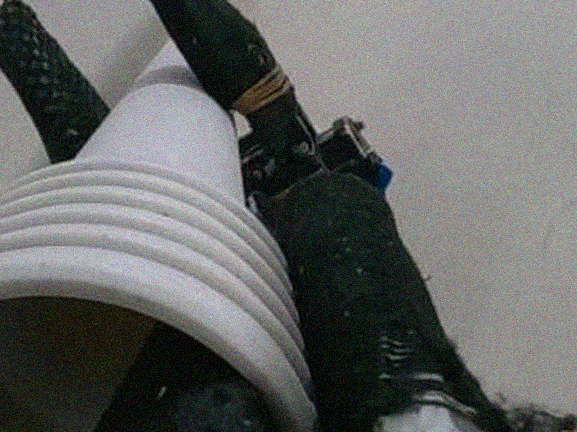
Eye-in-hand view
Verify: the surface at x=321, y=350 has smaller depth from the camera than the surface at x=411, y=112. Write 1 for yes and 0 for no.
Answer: 1
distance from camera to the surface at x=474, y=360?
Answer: That's 0.605 m.
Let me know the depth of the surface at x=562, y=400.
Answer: It's about 0.619 m away.
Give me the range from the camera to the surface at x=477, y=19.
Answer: It's roughly 0.561 m from the lens.
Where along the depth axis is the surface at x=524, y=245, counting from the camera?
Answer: Looks like 0.595 m.
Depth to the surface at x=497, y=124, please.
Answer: Somewhere near 0.576 m.
